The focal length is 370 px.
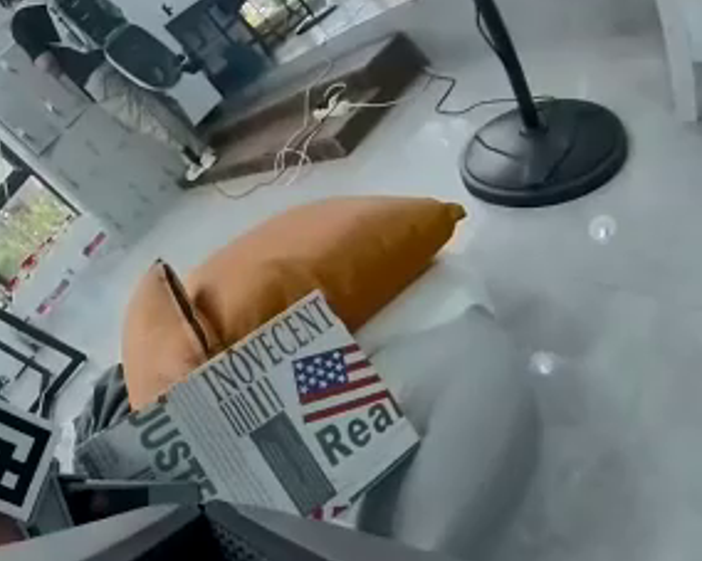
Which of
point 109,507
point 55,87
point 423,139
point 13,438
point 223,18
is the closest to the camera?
point 13,438

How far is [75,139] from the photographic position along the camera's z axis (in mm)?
2091

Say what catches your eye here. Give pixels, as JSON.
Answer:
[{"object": "book", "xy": [283, 411]}]

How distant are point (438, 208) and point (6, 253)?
11.662 ft

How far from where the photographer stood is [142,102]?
1882 millimetres

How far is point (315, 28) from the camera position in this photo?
268.9 cm

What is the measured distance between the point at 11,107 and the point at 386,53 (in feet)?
7.82

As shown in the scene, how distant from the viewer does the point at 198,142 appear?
2.17 meters

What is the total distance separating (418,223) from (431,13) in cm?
147.6

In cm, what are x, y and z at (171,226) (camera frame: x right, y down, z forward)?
(-112.8, -38.0, 222.5)

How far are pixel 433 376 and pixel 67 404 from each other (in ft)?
5.66

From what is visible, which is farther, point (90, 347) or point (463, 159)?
point (90, 347)

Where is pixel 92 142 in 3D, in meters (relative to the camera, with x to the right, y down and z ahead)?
(-1.758, -1.076, 2.186)

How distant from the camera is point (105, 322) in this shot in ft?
5.70

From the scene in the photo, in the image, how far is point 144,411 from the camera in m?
0.25

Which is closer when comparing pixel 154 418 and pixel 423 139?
pixel 154 418

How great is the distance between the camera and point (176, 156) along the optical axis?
267.0cm

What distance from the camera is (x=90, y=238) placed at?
2.35 m
